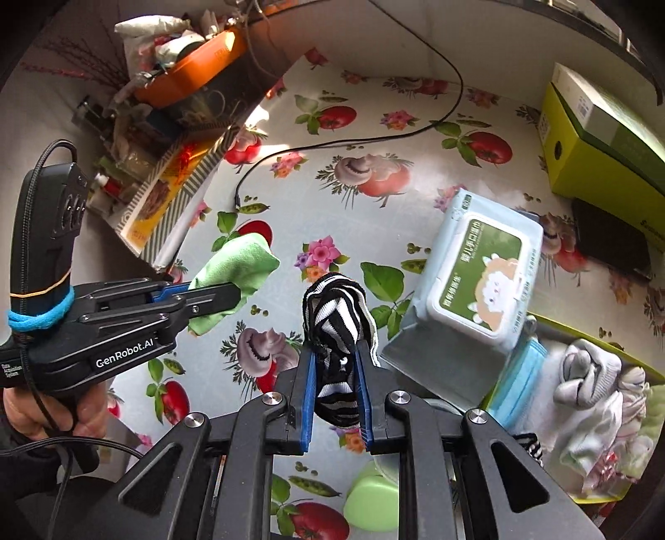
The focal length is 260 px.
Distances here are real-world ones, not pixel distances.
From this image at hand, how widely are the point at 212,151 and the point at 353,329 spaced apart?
18.48 inches

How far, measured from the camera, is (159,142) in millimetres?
518

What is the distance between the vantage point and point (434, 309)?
16.5 cm

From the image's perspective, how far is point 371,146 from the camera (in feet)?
1.046

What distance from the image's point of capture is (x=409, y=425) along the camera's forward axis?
6.5 cm

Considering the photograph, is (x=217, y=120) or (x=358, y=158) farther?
(x=217, y=120)

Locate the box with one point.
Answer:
(554, 394)

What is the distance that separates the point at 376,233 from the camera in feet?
0.892

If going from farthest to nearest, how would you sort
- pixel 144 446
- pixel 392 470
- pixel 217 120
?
1. pixel 217 120
2. pixel 144 446
3. pixel 392 470

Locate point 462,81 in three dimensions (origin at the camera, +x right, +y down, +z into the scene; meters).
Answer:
(0.204, -0.315, 0.268)

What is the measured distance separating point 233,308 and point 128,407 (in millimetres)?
376

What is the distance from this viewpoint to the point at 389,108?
340 mm

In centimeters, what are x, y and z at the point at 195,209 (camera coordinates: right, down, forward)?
(-25.3, -13.5, 41.0)

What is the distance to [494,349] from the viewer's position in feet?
0.481

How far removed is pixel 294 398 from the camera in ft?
0.260

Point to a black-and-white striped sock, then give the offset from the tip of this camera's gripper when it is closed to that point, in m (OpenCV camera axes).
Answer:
[338, 328], offset (0.002, -0.016, -0.020)

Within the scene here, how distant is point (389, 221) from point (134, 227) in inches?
22.85

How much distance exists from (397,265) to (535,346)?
0.156 meters

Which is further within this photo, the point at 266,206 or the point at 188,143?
the point at 188,143
